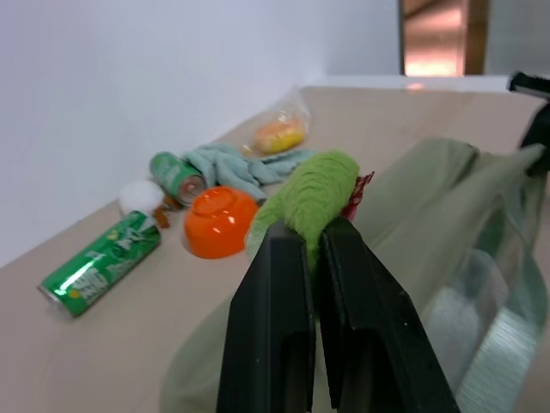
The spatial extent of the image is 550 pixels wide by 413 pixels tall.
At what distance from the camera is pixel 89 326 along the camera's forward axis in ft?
1.186

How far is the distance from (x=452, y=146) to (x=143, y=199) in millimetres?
413

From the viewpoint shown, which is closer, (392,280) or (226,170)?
(392,280)

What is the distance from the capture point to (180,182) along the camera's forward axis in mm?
496

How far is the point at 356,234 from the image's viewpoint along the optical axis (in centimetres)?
7.7

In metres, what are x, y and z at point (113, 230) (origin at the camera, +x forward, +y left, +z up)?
(0.409, 0.195, -0.028)

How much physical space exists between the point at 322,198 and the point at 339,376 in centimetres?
4.0

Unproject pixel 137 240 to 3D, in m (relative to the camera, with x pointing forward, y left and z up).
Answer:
(0.413, 0.169, -0.041)

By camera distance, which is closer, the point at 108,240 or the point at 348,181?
the point at 348,181

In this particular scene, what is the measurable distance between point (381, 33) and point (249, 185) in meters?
0.850

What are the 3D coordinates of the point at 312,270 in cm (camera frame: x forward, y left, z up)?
(8.0, -0.9, -1.5)

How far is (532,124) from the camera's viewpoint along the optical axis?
20.3 cm

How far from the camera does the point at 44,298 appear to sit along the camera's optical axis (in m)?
0.416

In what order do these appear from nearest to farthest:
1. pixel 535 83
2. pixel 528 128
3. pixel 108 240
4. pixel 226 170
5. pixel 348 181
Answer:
pixel 348 181 < pixel 528 128 < pixel 535 83 < pixel 108 240 < pixel 226 170

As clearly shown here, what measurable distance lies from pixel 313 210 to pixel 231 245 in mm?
331

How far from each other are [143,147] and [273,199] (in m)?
0.567

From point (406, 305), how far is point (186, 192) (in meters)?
0.460

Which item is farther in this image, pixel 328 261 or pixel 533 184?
pixel 533 184

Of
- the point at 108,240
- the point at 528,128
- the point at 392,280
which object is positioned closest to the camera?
the point at 392,280

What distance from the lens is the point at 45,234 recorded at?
526 millimetres

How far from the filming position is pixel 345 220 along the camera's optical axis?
8.6 cm

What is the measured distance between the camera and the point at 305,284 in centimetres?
6.5

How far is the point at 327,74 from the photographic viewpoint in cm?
92.2
